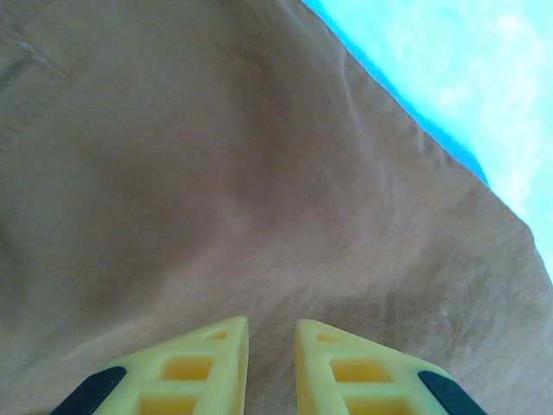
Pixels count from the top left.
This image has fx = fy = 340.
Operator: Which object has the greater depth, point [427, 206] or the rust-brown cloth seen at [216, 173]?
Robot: point [427, 206]
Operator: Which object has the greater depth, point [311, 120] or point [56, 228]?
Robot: point [311, 120]
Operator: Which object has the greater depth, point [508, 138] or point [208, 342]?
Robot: point [508, 138]
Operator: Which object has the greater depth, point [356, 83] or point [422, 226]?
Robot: point [422, 226]
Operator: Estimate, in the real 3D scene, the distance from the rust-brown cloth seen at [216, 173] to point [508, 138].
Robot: 17.4 cm
